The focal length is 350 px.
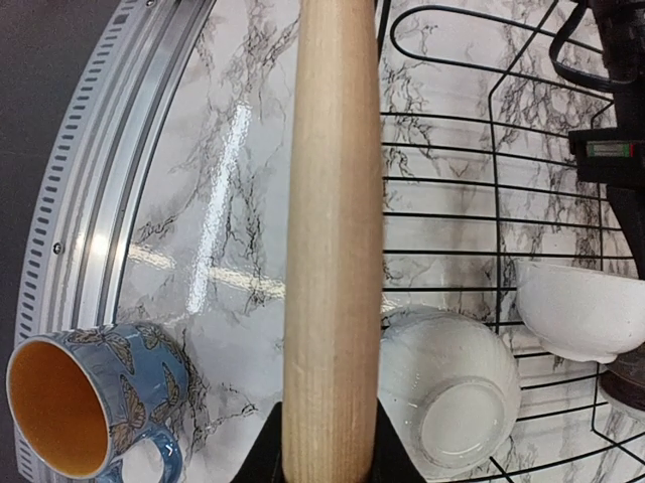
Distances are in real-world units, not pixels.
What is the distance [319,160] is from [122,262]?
0.258m

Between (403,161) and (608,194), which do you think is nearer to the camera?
(608,194)

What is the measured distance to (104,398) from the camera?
0.139 metres

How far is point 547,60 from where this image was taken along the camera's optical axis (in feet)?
0.914

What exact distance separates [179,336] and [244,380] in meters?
0.061

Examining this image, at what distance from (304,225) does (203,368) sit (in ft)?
0.757

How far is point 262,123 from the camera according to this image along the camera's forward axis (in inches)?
10.70

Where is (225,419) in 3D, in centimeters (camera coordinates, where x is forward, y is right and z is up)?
(24.4, -7.1, -14.3)

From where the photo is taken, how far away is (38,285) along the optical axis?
0.851 ft

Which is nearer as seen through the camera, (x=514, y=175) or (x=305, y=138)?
(x=305, y=138)

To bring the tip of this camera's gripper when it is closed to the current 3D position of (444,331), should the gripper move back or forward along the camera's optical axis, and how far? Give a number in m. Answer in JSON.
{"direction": "forward", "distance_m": 0.083}

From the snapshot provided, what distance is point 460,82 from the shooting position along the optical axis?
0.275 meters

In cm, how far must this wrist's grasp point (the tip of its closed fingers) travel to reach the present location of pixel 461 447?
11.3

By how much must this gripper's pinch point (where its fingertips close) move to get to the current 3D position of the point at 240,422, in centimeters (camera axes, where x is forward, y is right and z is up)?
(15.0, -6.1, -9.3)

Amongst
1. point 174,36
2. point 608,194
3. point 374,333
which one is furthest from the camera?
point 174,36

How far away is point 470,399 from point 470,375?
0.013m

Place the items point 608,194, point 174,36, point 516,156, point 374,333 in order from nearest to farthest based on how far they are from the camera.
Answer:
point 374,333 < point 608,194 < point 516,156 < point 174,36

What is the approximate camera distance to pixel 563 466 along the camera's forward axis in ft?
0.748

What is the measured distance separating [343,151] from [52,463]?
22.9 centimetres

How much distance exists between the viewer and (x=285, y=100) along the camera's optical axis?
27.4 cm

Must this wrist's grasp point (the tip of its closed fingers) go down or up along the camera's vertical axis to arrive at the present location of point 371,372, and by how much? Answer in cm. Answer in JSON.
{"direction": "up", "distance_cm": 2.6}

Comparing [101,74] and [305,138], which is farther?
[101,74]

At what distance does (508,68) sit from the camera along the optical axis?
0.276 m

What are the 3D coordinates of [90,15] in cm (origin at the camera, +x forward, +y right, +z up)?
(29.8, -27.2, 27.0)

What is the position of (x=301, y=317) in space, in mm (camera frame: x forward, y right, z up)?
(60, -2, -14)

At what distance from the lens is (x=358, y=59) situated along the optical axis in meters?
0.065

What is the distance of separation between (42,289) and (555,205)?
0.482m
